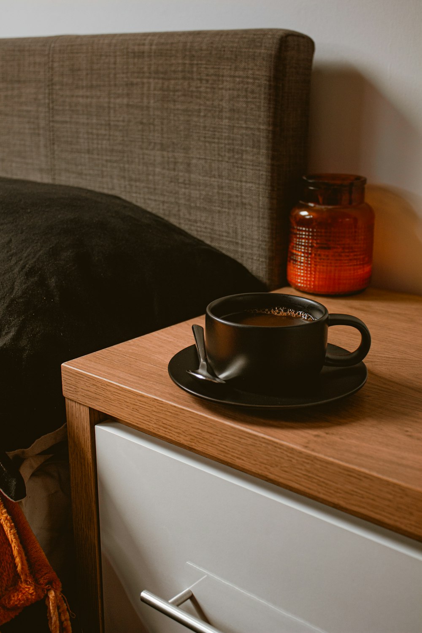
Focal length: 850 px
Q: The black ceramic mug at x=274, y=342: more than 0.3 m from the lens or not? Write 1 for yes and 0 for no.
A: 1
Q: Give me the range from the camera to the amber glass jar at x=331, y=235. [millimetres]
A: 917 mm
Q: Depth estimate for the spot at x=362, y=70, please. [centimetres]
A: 94.7 cm
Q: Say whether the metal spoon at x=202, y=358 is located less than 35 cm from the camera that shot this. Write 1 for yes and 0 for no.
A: 0
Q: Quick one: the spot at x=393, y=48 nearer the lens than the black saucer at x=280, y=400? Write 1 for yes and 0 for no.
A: 0
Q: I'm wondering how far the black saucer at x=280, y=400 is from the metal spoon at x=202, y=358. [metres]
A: 0.083 m
